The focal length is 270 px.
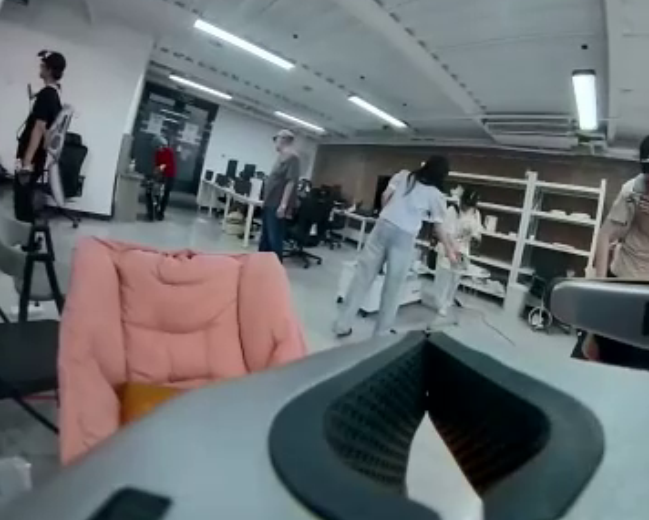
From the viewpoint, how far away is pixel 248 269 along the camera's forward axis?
3.284 feet

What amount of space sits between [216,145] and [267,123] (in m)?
1.157

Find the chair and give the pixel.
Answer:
[172, 316]

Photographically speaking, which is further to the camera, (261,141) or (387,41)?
(261,141)

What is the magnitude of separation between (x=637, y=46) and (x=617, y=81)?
1.274 ft

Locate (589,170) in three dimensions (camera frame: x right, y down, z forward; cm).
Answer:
(375.5, -117.3, 258.0)

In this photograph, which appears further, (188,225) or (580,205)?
(188,225)

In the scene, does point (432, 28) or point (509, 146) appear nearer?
point (432, 28)

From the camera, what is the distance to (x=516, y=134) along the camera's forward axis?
10.041 ft

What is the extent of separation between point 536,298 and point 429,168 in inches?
92.39

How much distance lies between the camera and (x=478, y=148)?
3975mm

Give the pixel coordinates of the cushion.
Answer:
[146, 400]

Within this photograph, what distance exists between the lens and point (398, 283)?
217.5 centimetres

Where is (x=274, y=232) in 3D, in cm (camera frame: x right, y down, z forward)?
(-58.0, -30.5, 331.0)

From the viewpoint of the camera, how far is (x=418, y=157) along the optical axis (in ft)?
14.798

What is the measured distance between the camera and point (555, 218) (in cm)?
285.5

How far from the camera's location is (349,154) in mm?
5516

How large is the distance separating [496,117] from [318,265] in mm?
3550

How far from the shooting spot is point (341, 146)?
18.567 feet
